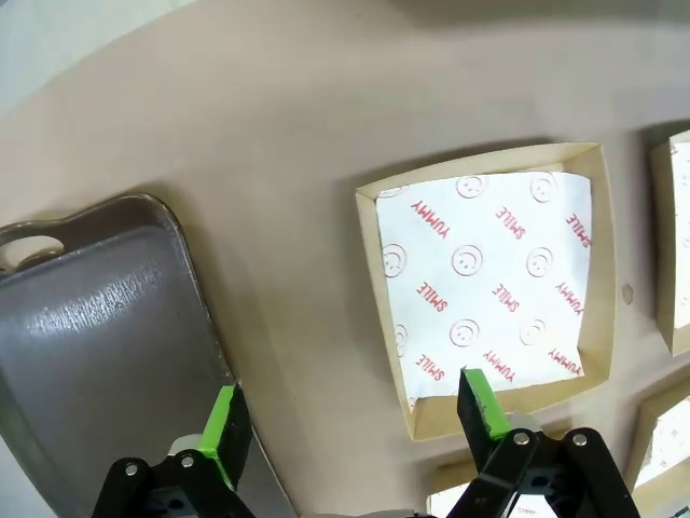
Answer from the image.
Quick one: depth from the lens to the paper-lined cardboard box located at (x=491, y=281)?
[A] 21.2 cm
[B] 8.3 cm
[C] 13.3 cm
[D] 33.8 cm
A

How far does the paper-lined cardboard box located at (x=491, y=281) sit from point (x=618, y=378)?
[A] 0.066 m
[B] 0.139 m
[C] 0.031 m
B

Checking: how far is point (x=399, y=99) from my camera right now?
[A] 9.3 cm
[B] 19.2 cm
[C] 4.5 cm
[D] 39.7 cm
B

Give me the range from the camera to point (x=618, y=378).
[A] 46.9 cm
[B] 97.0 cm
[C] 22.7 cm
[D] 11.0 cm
C

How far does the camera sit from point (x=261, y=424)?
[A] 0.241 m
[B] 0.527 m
A

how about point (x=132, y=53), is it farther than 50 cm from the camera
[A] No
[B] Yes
A

